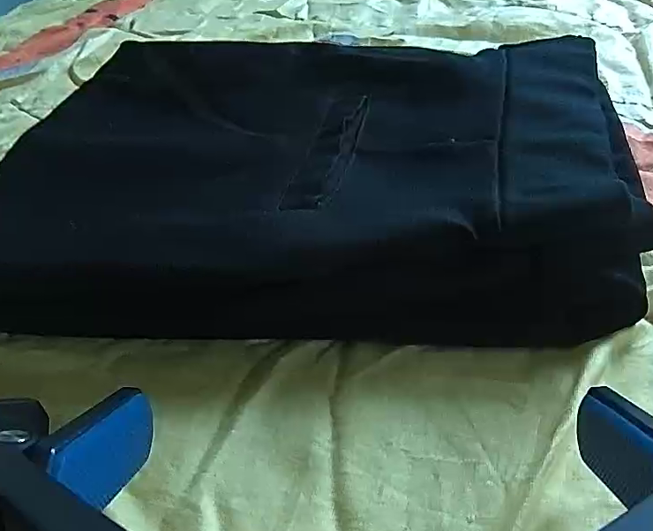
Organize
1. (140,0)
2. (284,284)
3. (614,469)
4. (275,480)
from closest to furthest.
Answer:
1. (614,469)
2. (275,480)
3. (284,284)
4. (140,0)

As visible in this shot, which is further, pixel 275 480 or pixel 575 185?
pixel 575 185

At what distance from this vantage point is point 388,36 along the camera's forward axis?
1.340ft

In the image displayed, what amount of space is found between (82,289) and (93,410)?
9.8cm

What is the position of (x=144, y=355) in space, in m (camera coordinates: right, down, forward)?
(-0.061, 0.030, 0.213)

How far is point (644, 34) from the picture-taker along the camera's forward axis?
0.36 metres

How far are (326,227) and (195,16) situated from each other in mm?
380

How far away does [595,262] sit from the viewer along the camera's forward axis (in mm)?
190

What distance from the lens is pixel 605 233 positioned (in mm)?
187

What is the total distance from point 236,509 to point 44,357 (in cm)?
9.7

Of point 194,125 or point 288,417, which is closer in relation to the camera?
point 288,417

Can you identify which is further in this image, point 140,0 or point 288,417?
point 140,0

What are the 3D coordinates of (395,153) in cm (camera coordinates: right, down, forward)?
(2.5, -4.1, 24.2)

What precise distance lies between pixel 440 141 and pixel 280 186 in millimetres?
62

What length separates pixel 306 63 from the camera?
315 mm

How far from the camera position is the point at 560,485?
15.4cm

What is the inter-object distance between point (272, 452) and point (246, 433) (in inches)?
0.43

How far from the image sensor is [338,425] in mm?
182

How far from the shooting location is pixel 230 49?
0.34 m

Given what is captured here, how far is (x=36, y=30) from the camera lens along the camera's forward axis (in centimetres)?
56.2

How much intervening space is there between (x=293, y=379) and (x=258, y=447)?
2.6cm

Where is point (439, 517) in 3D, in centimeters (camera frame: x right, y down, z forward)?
(2.7, 6.2, 15.3)

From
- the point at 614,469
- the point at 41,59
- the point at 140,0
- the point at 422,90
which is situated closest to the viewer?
the point at 614,469
